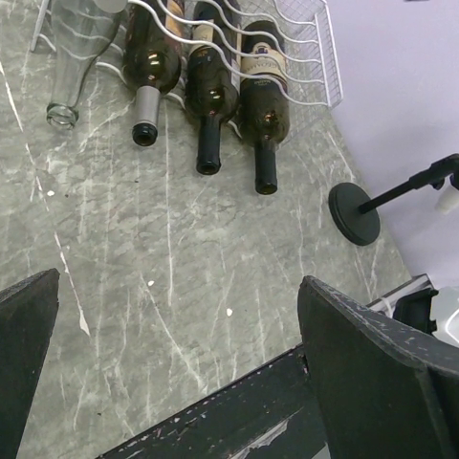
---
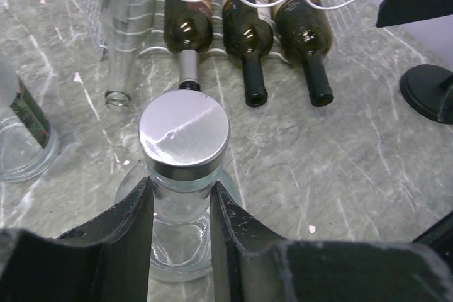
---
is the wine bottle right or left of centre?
Right.
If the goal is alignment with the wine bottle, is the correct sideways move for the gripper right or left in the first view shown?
Left.
